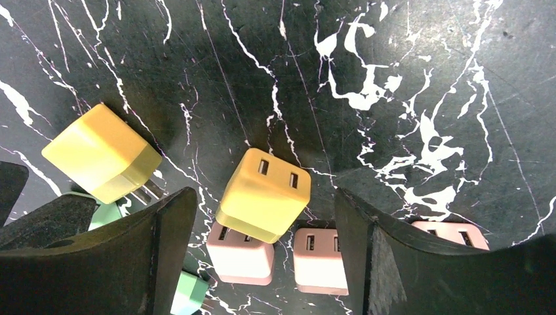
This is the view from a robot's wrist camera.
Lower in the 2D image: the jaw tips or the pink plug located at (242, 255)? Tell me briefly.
In the 2D image, the pink plug located at (242, 255) appears lower than the jaw tips.
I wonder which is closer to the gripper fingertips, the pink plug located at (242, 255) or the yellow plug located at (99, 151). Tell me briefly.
closer: the pink plug
